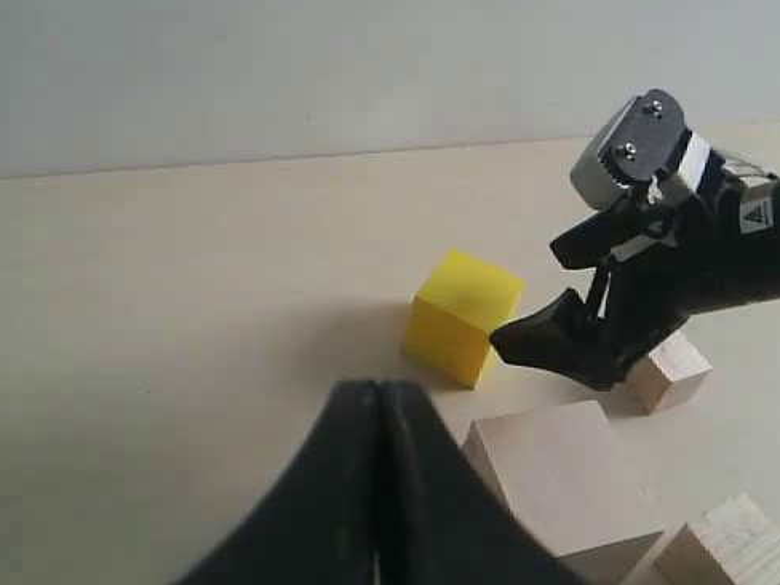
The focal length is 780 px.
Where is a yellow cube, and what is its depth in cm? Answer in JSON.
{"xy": [470, 296], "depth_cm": 53.1}
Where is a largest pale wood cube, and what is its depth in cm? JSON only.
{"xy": [552, 464], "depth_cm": 42.5}
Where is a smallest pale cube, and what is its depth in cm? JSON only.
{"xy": [729, 560], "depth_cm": 43.3}
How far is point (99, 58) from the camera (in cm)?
58.5
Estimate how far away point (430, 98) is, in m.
0.708
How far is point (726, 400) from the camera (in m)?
0.577
